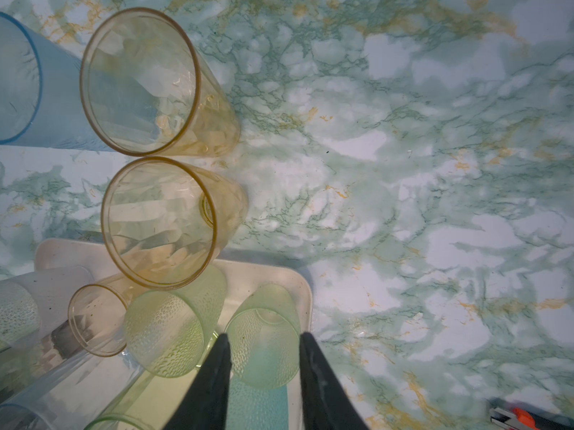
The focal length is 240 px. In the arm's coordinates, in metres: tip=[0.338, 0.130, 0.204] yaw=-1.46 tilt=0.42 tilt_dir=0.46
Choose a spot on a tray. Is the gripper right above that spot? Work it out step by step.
Tray: pixel (59, 253)
Going straight down, the gripper lands at: (285, 241)
Gap right in the image ≈ -0.318 m
Gap up in the image ≈ -0.024 m
Image right, in the arm's axes = (cos(yaw), sin(yaw)) = (cos(-1.46), sin(-1.46)) = (0.111, -0.994)
Image up, in the arm's axes = (-sin(yaw), cos(yaw)) = (0.994, 0.111)
Move = gap right × image right + gap up × image up = -0.318 × (0.111, -0.994) + (-0.024) × (0.994, 0.111) = (-0.059, 0.313) m
New position = tip + move = (0.338, 0.130) + (-0.059, 0.313) = (0.279, 0.443) m
Distance to move = √((-0.059)² + 0.313²) = 0.319 m
Lined up (within 0.02 m)? 0.319 ≥ 0.02, so no
